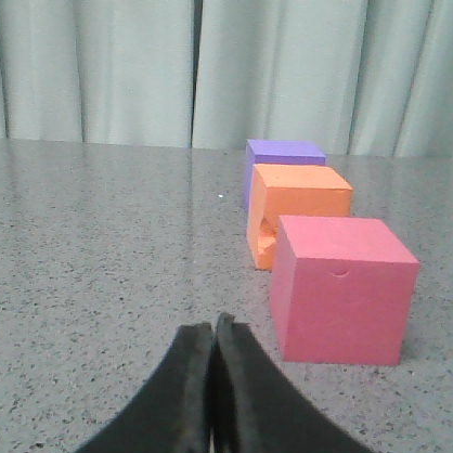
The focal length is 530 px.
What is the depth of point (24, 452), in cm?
20.9
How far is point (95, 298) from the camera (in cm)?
32.4
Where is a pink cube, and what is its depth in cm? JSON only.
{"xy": [345, 273], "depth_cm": 25.4}
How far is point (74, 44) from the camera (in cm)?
66.0
